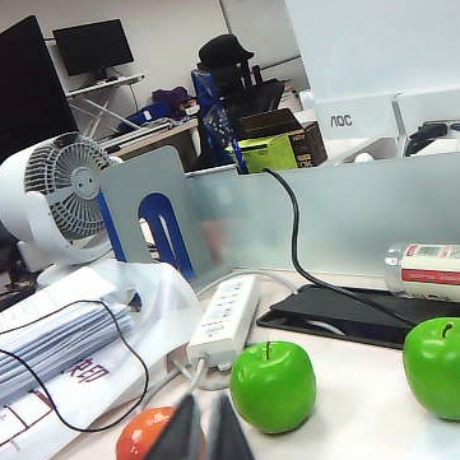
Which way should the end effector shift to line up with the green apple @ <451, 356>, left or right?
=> Right, no doubt.
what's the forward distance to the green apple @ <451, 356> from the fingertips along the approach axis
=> Close to 256 millimeters.
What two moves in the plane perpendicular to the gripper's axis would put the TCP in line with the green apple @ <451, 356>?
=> It's 154 millimeters to the right and 276 millimeters down in the gripper's frame.
